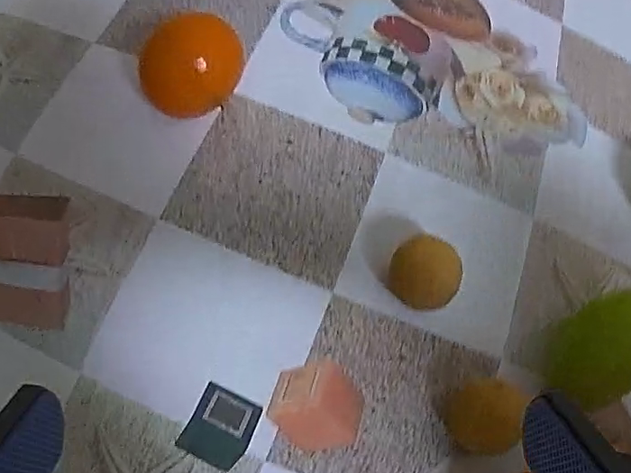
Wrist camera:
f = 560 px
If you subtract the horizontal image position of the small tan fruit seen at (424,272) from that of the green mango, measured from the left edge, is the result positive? Yes.
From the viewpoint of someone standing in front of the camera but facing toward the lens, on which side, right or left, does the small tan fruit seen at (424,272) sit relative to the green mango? Right.
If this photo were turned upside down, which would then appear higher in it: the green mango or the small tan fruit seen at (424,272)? The green mango.
